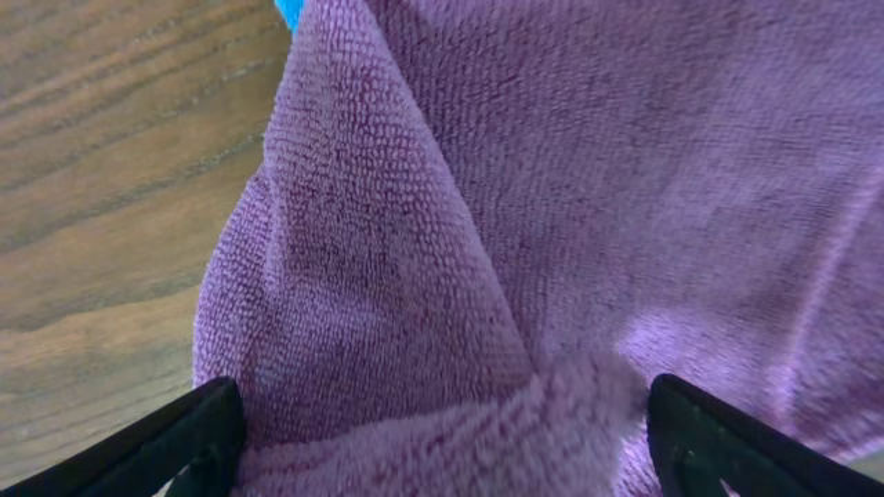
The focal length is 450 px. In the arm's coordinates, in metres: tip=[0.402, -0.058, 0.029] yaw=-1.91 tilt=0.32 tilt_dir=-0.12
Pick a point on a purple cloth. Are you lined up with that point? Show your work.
Purple cloth: pixel (560, 207)
Going straight down, the gripper lands at: (437, 411)
Offset right in the image ≈ 0.027 m
Offset up in the image ≈ 0.043 m
Image right, in the arm's axes = (cos(yaw), sin(yaw)) = (cos(-1.91), sin(-1.91)) = (-0.333, -0.943)
Image up, in the arm's axes = (-sin(yaw), cos(yaw)) = (0.943, -0.333)
Move = offset right × image right + offset up × image up = 0.027 × (-0.333, -0.943) + 0.043 × (0.943, -0.333) = (0.032, -0.040) m
Target = tip + move = (0.402, -0.058) + (0.032, -0.040) = (0.434, -0.098) m
Distance to move = √(0.032² + (-0.040)²) = 0.051 m
Lined up (within 0.02 m)? 0.051 ≥ 0.02, so no
